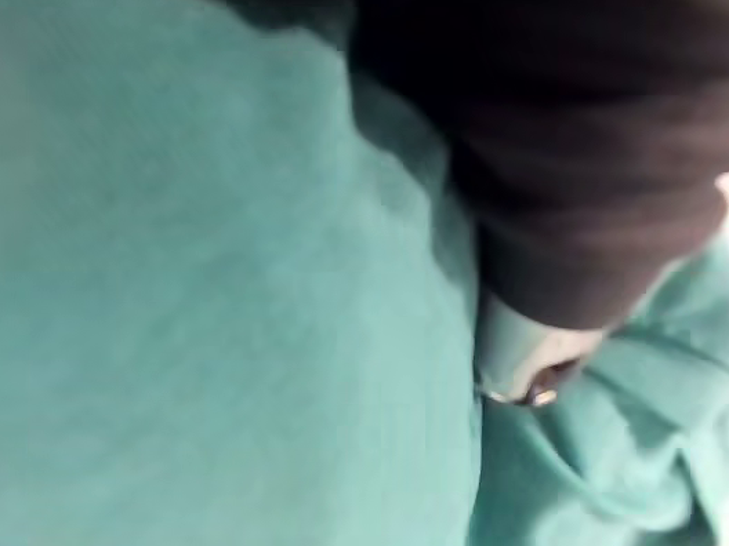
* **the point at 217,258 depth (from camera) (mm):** 64
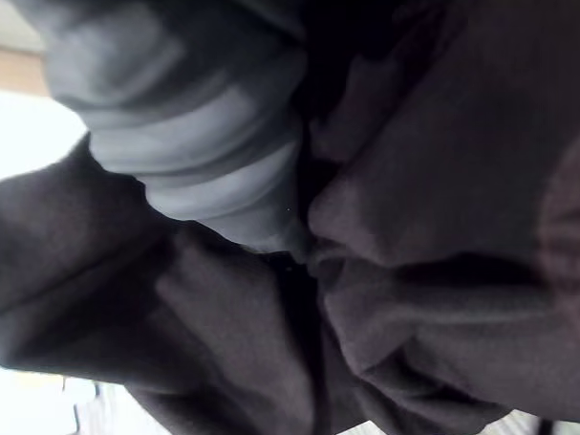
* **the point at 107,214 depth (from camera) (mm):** 72
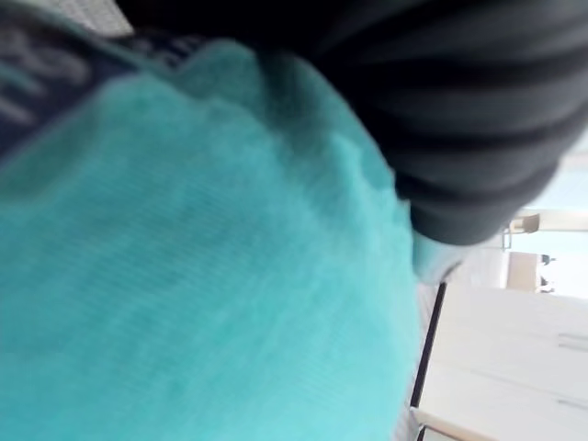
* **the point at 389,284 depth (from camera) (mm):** 69
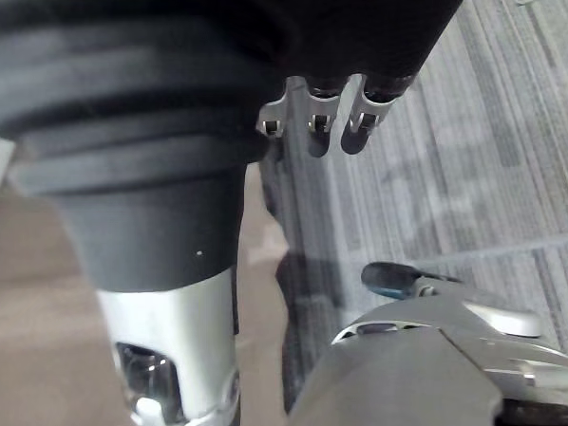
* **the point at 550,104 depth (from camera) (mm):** 542
